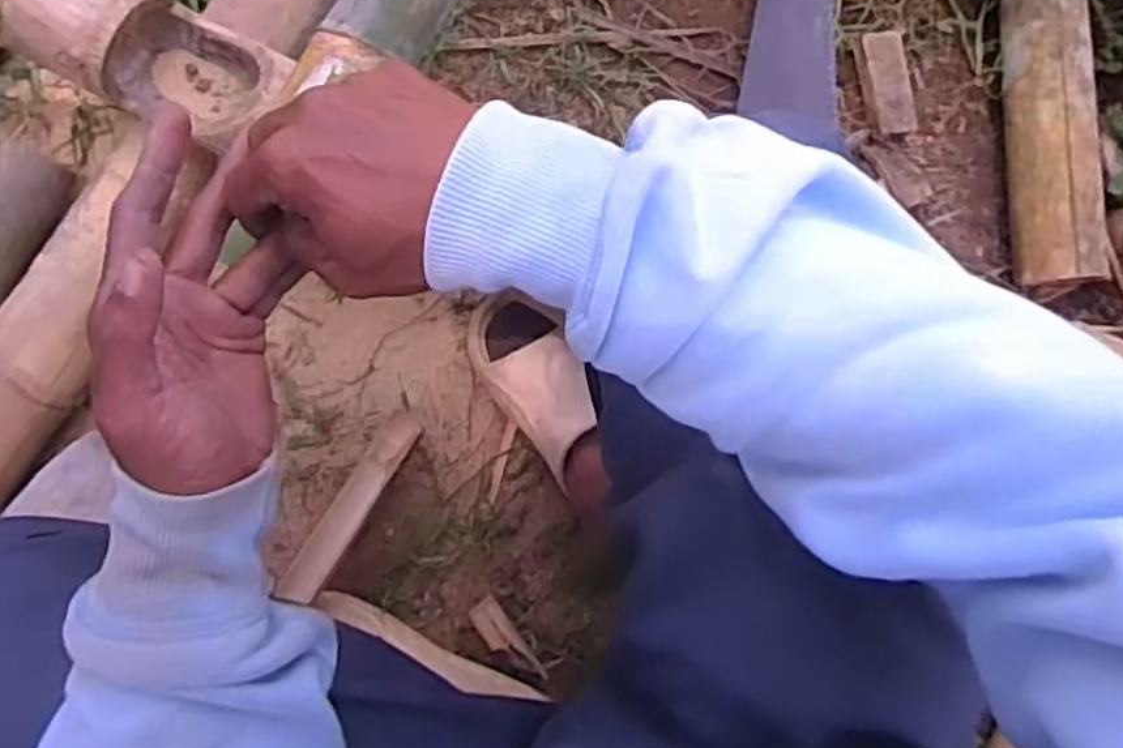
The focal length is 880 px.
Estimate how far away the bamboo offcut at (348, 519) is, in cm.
70.9
